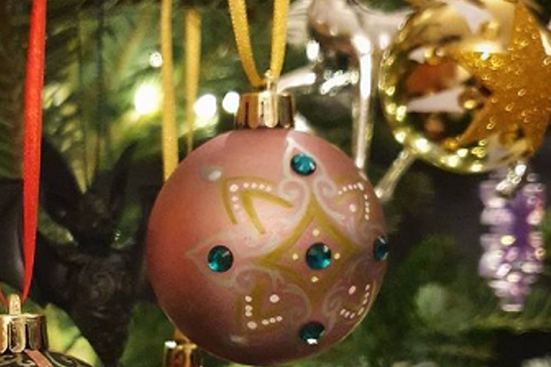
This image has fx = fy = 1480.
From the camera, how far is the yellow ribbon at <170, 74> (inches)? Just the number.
17.1
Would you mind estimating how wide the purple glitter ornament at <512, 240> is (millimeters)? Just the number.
23
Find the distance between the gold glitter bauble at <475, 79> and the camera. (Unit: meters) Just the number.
0.431
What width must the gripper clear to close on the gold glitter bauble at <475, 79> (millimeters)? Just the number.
54
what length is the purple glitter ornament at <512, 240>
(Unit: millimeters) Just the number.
51
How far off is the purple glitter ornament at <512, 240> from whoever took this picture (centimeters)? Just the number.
55.0
